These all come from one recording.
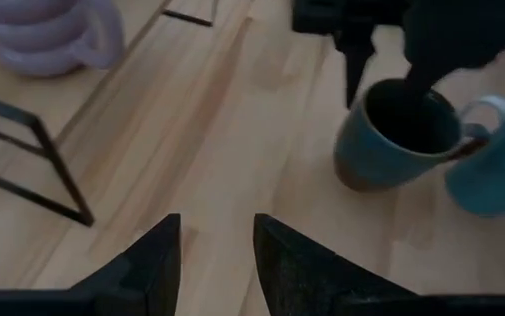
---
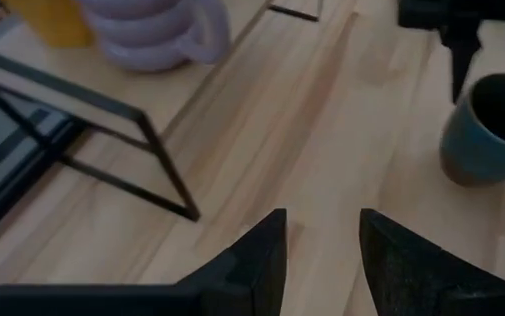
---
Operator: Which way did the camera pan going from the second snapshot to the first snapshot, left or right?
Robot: right
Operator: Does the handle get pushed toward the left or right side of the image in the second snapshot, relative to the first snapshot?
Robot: right
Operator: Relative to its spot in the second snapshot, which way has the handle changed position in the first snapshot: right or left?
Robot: left
